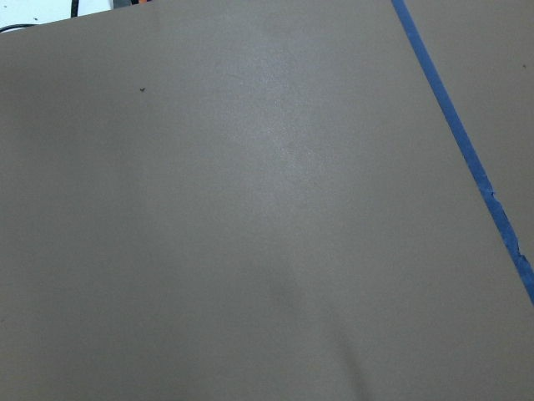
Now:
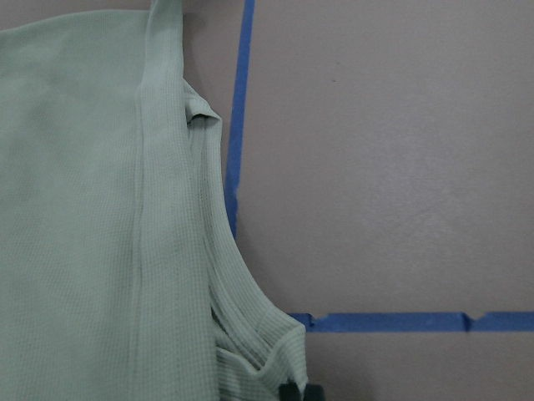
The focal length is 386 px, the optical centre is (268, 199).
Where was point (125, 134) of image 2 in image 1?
out of view
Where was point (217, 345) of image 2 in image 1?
out of view
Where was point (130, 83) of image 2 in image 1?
out of view
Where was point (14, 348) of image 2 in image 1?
out of view
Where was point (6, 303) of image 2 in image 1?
out of view
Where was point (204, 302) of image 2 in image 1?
out of view
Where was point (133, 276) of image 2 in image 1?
out of view
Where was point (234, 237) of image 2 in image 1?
out of view
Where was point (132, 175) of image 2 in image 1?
out of view
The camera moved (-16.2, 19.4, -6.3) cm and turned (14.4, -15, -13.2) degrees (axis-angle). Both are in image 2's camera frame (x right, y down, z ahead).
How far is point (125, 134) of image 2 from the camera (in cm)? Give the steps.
In image 1: out of view, so can't triangulate
Depth by eye ≈ 28.2 cm
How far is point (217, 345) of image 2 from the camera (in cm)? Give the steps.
In image 1: out of view, so can't triangulate
Depth by eye ≈ 19.1 cm
